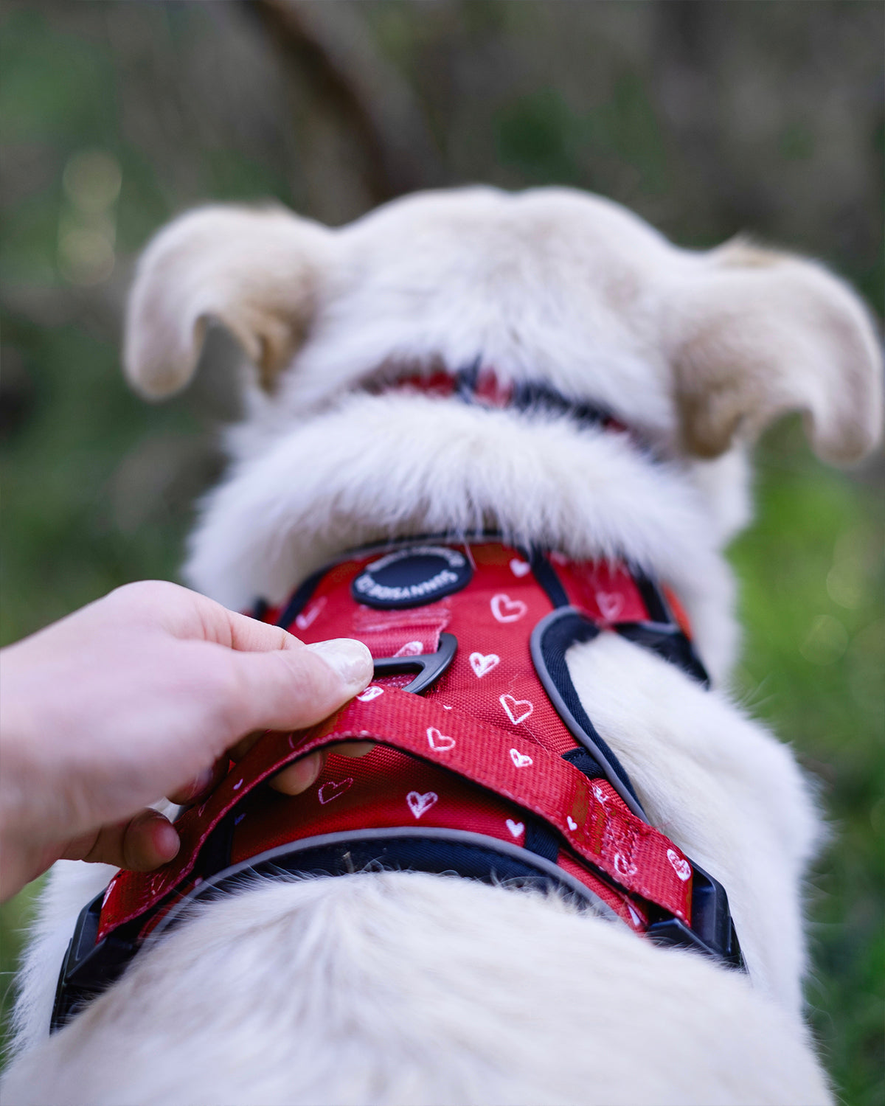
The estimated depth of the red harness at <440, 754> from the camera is 14 inches.
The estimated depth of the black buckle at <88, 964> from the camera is 14 inches.
